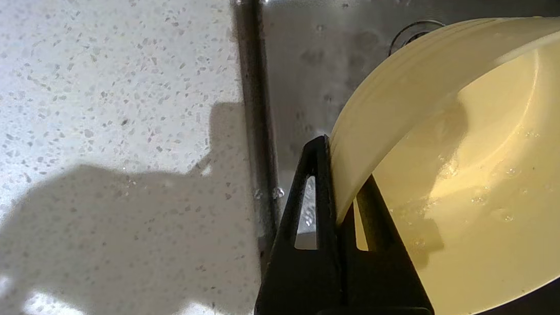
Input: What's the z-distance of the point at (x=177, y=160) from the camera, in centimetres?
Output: 23.6cm or so.
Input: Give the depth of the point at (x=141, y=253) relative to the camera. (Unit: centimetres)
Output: Close to 23.1cm.
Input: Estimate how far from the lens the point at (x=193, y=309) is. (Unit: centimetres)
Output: 23.1cm or so.
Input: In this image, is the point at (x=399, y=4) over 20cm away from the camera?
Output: Yes
